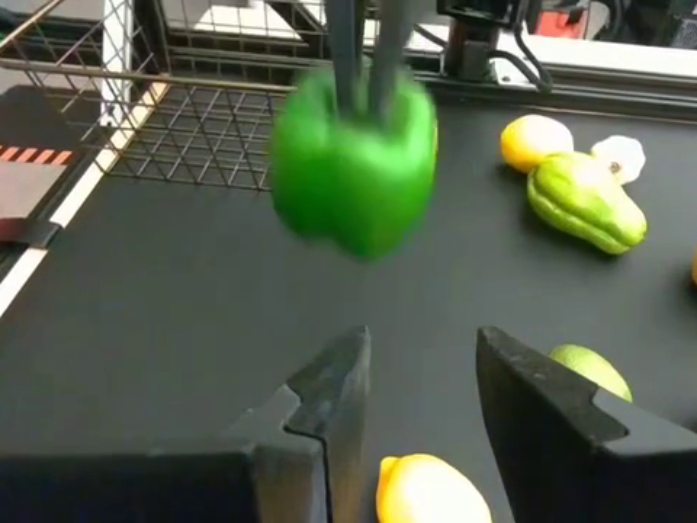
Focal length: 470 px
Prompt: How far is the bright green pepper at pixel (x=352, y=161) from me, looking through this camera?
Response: around 18.3 centimeters

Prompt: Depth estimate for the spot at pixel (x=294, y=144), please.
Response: around 18.7 centimeters

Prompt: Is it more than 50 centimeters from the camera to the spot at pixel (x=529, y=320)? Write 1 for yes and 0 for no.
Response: 0

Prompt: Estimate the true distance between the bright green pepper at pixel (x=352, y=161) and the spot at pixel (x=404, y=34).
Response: around 4.9 centimeters

